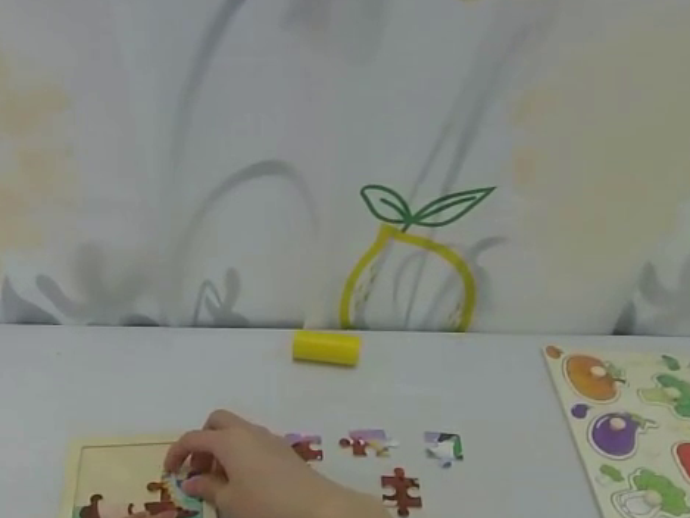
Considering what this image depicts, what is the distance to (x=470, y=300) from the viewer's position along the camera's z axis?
673mm

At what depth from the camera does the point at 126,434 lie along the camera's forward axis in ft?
1.681

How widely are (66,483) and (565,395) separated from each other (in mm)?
416

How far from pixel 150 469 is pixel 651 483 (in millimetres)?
384

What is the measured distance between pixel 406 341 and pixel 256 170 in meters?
0.225

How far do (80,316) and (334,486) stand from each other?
0.336m

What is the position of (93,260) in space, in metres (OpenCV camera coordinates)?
(-0.217, 0.002, 0.597)

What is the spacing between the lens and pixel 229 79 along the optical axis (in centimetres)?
53.1

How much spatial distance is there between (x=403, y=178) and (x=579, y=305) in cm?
23.5

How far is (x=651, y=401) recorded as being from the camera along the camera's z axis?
23.77 inches

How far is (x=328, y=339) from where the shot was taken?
24.25 inches

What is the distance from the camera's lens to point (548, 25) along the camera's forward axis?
0.539m

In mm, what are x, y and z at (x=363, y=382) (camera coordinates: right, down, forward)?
(16, 120, 598)

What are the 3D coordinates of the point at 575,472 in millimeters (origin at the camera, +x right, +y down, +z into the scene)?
(180, 185, 528)

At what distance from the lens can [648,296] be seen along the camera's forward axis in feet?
2.256

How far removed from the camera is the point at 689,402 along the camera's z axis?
0.605 m

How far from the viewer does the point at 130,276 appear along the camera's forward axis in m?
0.612
